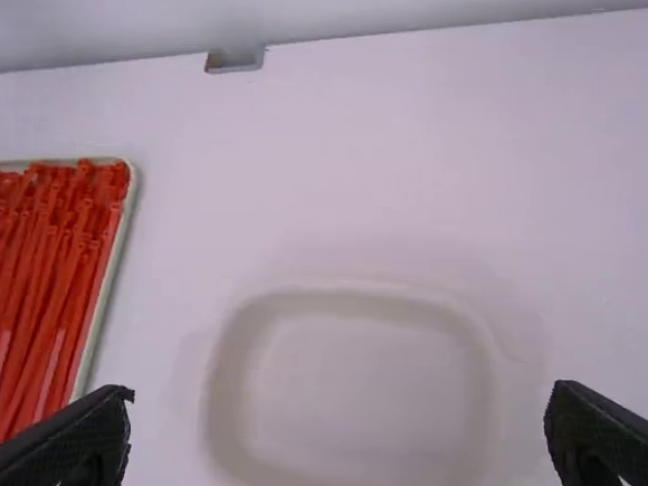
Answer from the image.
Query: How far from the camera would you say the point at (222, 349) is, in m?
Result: Its depth is about 0.304 m.
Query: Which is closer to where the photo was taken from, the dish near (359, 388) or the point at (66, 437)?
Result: The point at (66, 437) sits closer.
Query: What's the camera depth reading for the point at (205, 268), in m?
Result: Somewhere near 0.373 m.
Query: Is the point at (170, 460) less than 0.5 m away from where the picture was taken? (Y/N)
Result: Y.
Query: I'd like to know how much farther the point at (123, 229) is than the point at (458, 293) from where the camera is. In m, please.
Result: Close to 0.077 m.
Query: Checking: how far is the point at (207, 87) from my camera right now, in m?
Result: 0.451 m or so.
